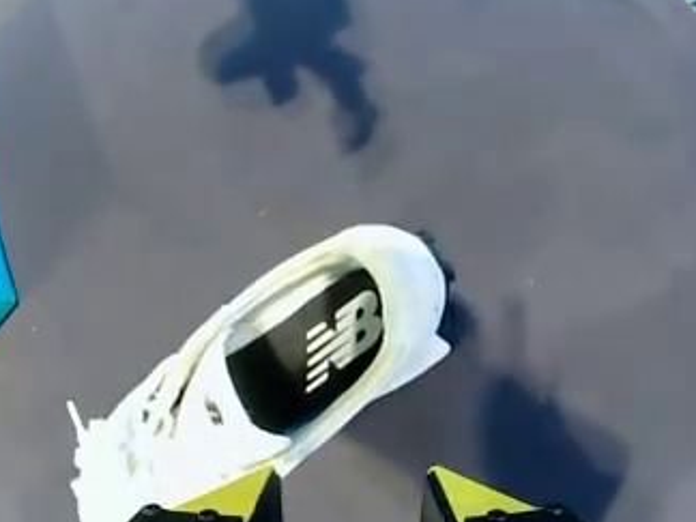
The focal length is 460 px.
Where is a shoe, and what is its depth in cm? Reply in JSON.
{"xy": [338, 325], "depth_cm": 24.5}
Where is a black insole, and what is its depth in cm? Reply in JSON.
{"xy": [308, 361], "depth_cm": 24.5}
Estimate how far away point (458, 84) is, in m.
0.287
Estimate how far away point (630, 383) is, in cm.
25.7
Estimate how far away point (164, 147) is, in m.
0.311
